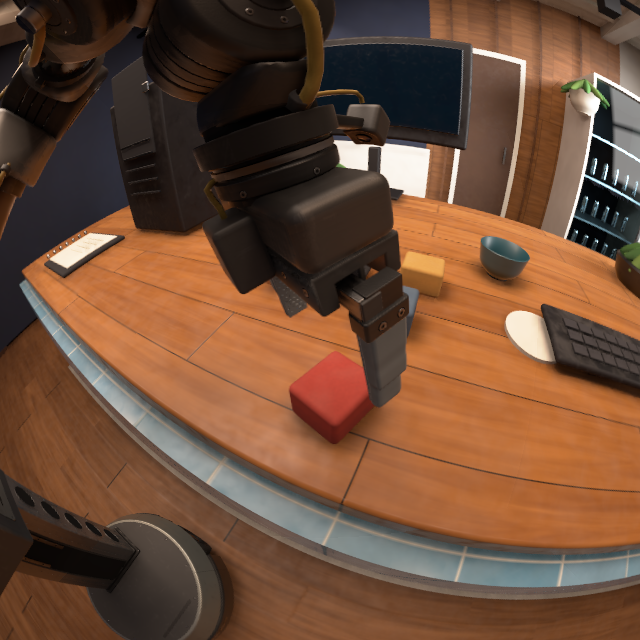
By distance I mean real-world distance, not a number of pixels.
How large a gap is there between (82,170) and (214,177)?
11.303 feet

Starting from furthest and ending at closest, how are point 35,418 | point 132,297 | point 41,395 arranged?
point 41,395 → point 35,418 → point 132,297

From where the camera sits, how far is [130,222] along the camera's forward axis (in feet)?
3.632

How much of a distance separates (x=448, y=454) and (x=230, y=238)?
338 millimetres

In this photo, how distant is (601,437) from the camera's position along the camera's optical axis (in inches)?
10.05

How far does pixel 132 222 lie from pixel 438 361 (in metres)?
1.426

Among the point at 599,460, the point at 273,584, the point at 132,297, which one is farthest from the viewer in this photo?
the point at 273,584

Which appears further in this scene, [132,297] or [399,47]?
[399,47]

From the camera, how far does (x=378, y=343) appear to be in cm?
11.9

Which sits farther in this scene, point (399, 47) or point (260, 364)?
point (399, 47)

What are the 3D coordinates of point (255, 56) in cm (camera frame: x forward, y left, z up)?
(6.2, 2.2, 9.0)

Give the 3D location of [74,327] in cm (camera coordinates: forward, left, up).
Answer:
(49.5, 60.5, -1.8)

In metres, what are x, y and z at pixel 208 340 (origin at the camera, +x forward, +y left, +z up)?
(0.461, 0.197, -0.036)

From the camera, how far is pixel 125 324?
499 mm

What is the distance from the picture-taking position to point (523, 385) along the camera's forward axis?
361 millimetres

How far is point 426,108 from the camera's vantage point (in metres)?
0.838

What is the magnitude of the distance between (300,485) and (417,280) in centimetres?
43.2

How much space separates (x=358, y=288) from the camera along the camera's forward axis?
10.6 centimetres

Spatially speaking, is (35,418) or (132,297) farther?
(35,418)

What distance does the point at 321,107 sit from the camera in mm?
88

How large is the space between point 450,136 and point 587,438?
1.133 meters

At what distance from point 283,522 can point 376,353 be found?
0.302 m

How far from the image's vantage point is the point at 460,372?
1.291 ft
